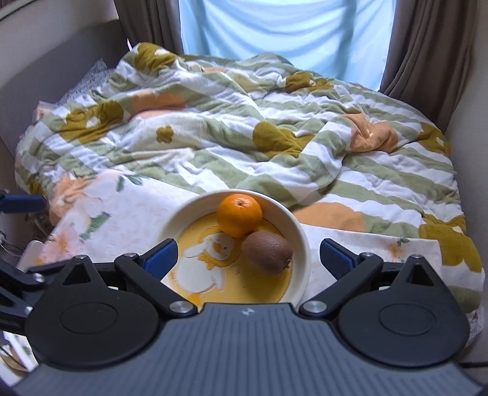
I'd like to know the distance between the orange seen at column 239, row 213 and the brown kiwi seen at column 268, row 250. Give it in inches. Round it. 2 in
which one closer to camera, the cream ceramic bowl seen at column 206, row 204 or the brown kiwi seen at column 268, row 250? Looks like the brown kiwi.
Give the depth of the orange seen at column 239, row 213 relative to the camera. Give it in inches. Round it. Roughly 11 in.
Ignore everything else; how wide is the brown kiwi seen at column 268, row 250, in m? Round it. Around 0.06 m, I'd say.
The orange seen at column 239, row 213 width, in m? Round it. That'd be about 0.06 m.
